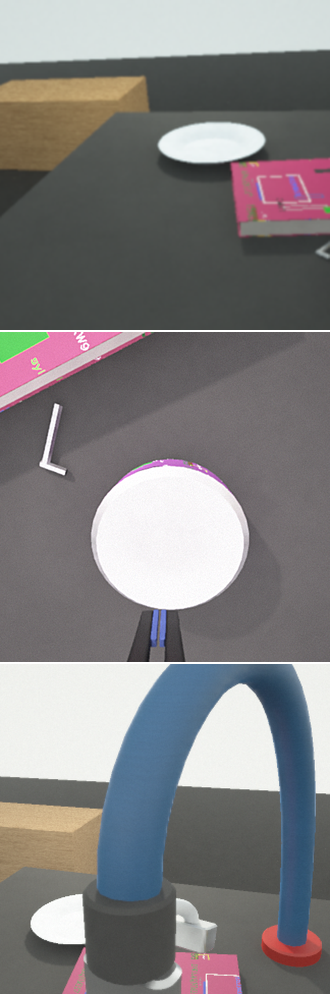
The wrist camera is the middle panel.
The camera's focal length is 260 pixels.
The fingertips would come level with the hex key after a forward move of 6 centimetres.
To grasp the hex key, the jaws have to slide left.
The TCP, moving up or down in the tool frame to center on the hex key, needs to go 7 centimetres up.
